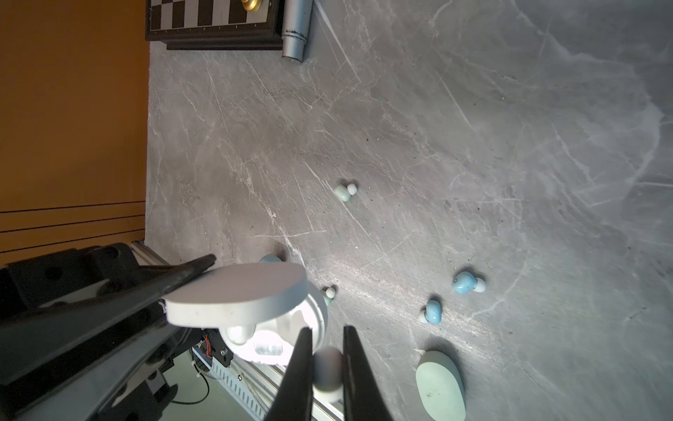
Tell me how far into the scene the white earbud sits, measured from the camera. I need it in centimetres. A rough figure will do.
8 cm.
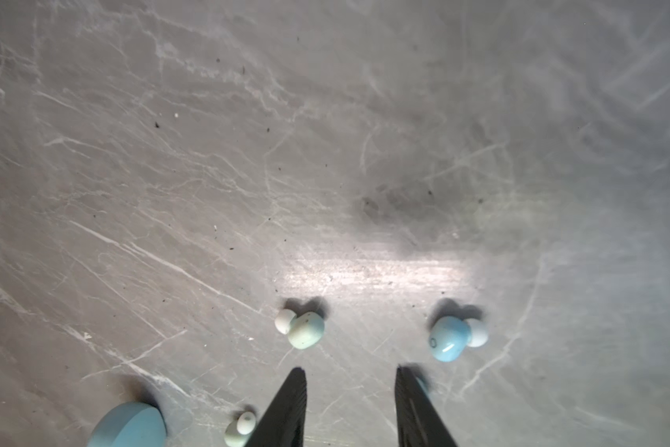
Tell me how far into the scene the closed pale blue case at pixel <125, 436> sits, measured from the camera. I need it in centimetres. A rough figure will do.
19 cm.
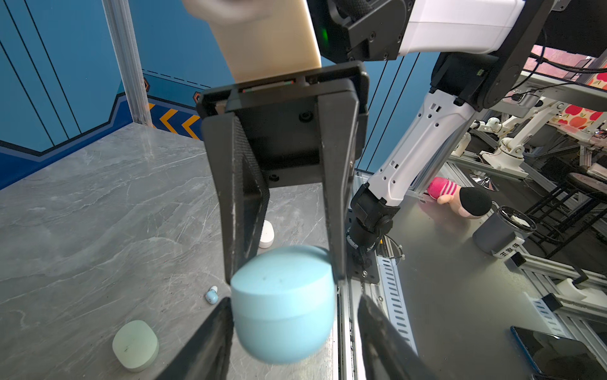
Tell me how far into the scene the blue case at pixel <282, 306> sits, measured from the camera. I need it in centimetres. A rough figure will do.
7 cm.
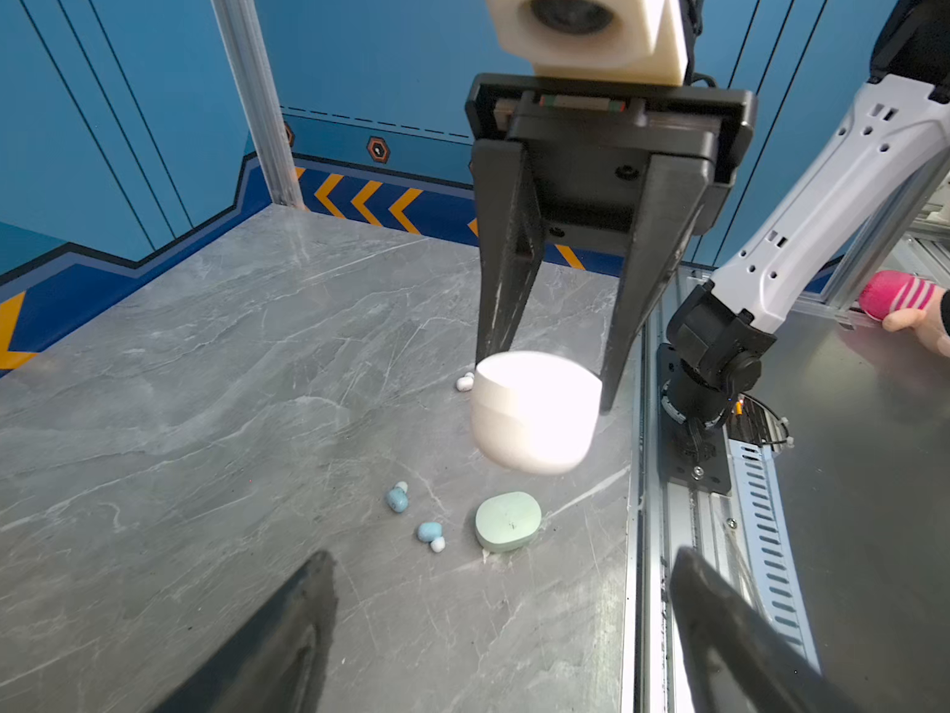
Tell me how far into the scene the earbuds at pixel <430, 533> sits, measured from the camera. I need it in centimetres. A rough figure will do.
36 cm.
